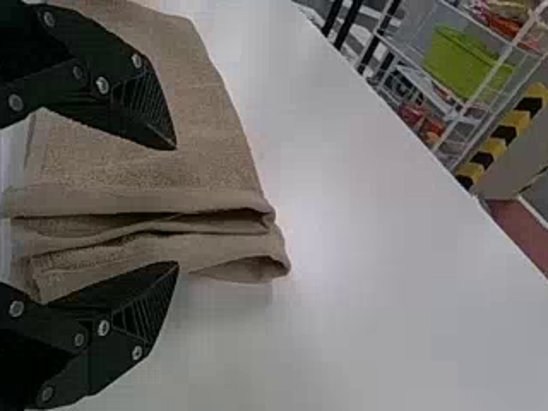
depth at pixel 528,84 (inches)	71.6
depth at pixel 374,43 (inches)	78.7
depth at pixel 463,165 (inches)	85.5
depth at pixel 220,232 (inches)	10.1
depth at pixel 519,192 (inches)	102.1
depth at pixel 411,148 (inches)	21.1
